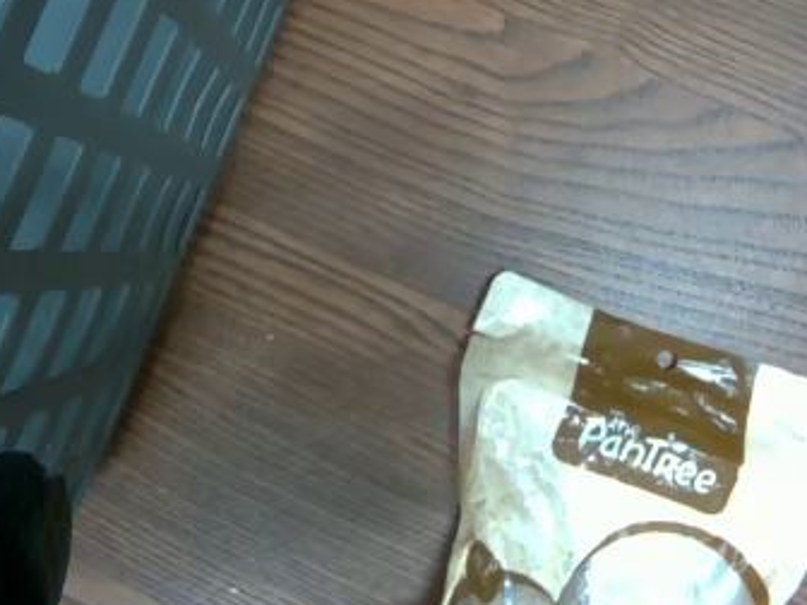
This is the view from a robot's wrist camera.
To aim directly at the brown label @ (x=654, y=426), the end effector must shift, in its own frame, down.
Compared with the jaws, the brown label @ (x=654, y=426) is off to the right.
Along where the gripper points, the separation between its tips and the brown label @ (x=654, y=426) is 166 mm.
